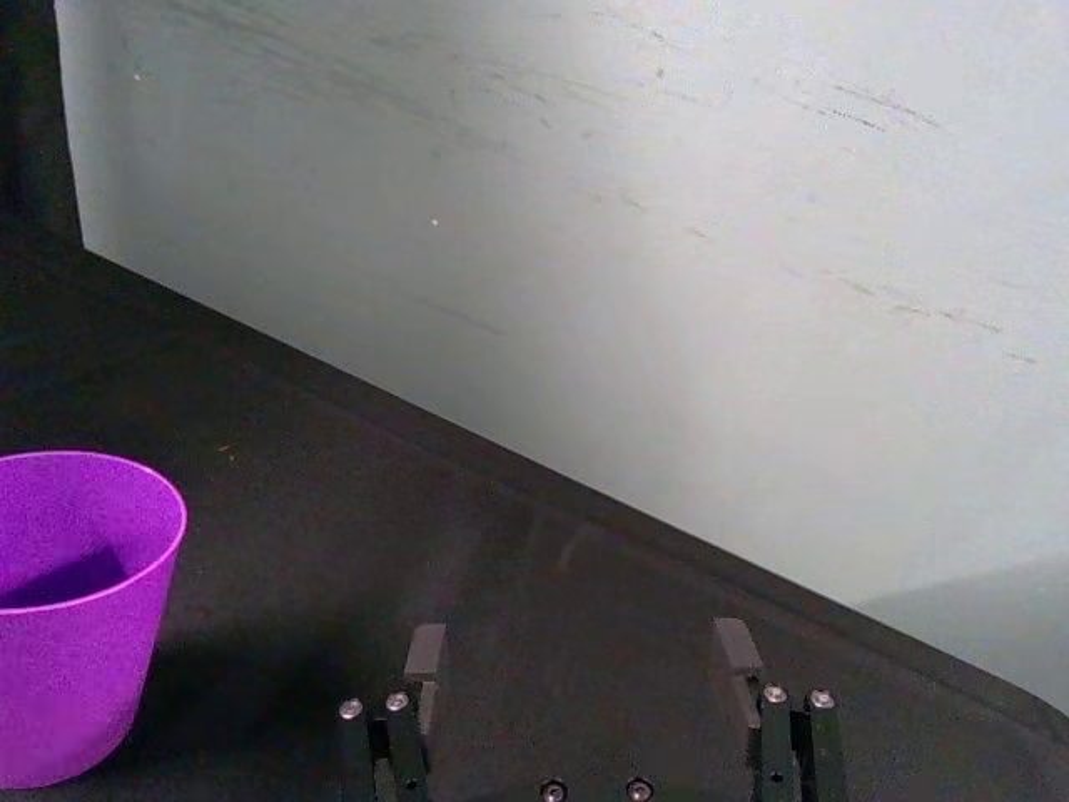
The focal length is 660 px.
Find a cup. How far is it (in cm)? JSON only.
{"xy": [91, 522], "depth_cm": 20.2}
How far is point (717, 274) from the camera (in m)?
0.643
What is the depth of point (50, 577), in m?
0.201
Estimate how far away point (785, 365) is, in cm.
65.3
